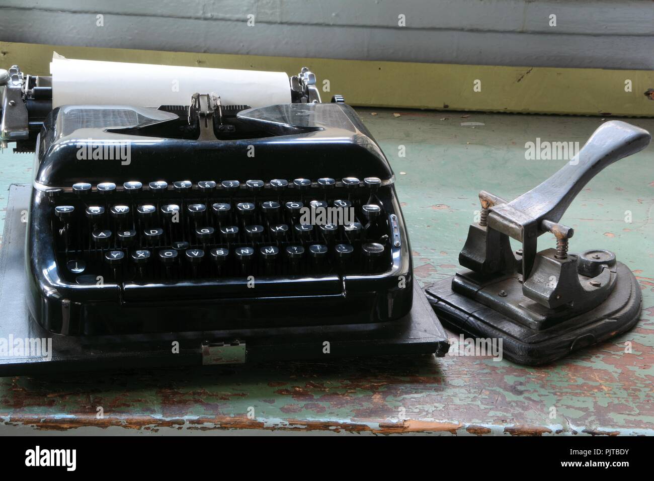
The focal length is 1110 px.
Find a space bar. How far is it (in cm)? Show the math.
Pixel: (234, 287)
Opposite edges: (122, 291), (342, 285)
Apparent size = sqrt((342 - 122)^2 + (291 - 285)^2) = 220 px
Physical size ≈ 15.9 cm
Distance from the camera = focal length * physical size / apparent size = 1110 * 15.9 / 220 = 80.2 cm
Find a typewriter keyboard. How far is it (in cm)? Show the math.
Pixel: (223, 230)
Opposite edges: (53, 230), (396, 224)
Apparent size = sqrt((396 - 53)^2 + (230 - 224)^2) = 343 px
Physical size ≈ 25.7 cm
Distance from the camera = focal length * physical size / apparent size = 1110 * 25.7 / 343 = 83.2 cm
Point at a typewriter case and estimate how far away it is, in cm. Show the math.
Pixel: (209, 278)
Opposite edges: (28, 220), (405, 228)
Apparent size = sqrt((405 - 28)^2 + (228 - 220)^2) = 377 px
Physical size ≈ 28.2 cm
Distance from the camera = focal length * physical size / apparent size = 1110 * 28.2 / 377 = 83.0 cm
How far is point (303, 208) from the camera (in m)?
0.83
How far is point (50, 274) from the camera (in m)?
0.78
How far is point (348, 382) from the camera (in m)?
0.81
